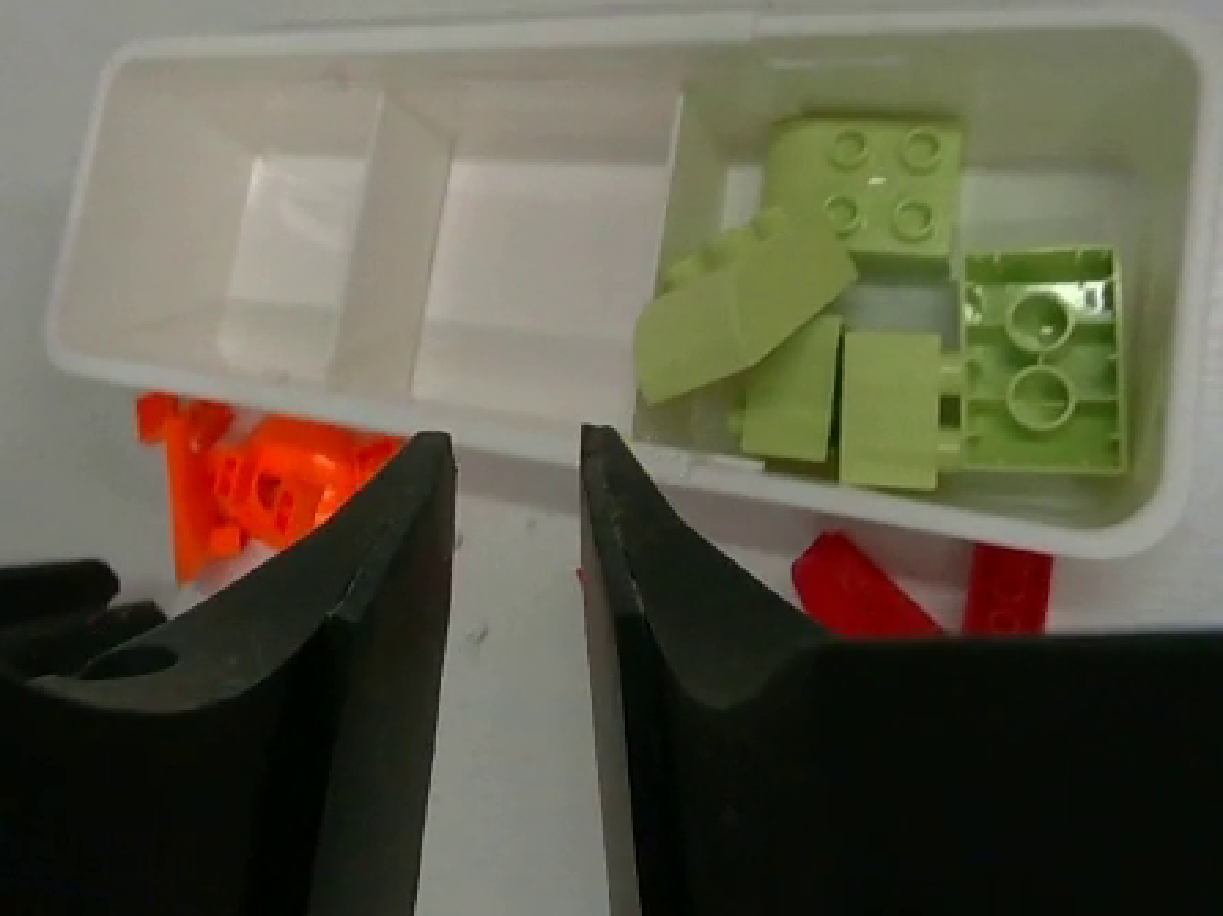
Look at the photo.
Do you know how wide the yellow-green lego at (x=881, y=174) is? Measure in inches. Digits only.

1.8

depth from camera for the white tray
Measure in inches. Digits only.

11.9

What is the distance between the camera and the yellow-green lego at (x=881, y=174)? Measure in inches. Digits only.

9.6

